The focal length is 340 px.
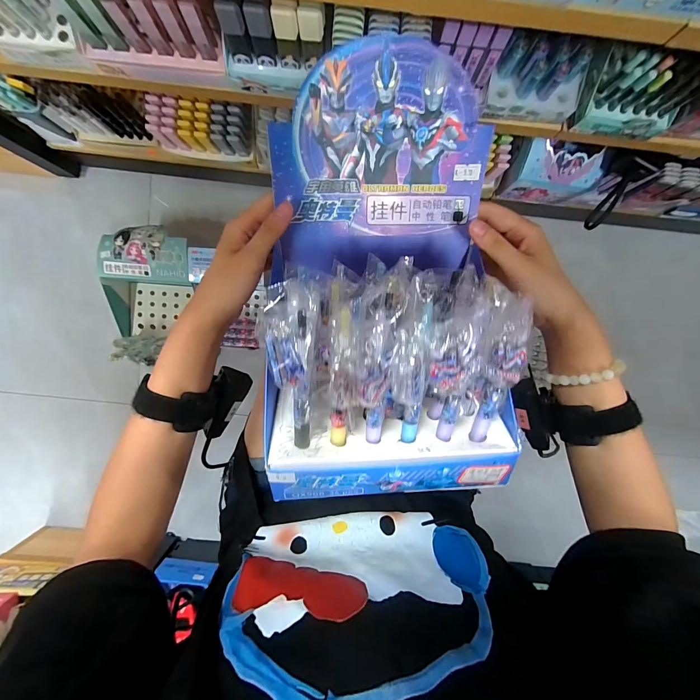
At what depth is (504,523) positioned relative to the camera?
2.994 ft

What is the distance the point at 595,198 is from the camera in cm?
68.6

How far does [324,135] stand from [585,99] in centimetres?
42.4

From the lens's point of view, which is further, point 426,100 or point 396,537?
point 396,537

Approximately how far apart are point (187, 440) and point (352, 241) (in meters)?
0.23

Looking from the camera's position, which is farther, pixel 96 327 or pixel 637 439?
pixel 96 327

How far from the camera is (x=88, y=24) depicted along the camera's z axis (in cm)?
39.9

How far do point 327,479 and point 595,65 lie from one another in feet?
1.99

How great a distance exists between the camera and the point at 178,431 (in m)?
0.29

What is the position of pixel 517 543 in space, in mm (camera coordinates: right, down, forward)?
(443, 511, 889)

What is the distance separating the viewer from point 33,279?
79.0 centimetres

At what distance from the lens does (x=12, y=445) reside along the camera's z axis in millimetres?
821

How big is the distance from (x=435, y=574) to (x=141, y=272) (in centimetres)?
69.2

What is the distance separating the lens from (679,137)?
497 mm

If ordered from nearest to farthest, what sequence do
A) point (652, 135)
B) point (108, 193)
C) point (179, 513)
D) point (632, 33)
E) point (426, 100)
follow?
point (426, 100)
point (632, 33)
point (652, 135)
point (108, 193)
point (179, 513)

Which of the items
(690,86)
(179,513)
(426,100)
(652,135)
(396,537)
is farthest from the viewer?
(179,513)

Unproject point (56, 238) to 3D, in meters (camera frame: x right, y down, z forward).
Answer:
(-0.682, -0.259, 0.780)

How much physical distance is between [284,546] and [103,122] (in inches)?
29.16

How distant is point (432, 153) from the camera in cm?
28.2

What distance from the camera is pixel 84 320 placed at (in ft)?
2.63

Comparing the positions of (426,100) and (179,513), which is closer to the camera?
(426,100)

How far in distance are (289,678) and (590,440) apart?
0.29 m

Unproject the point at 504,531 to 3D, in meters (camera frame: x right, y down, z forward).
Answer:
(0.417, 0.491, 0.909)
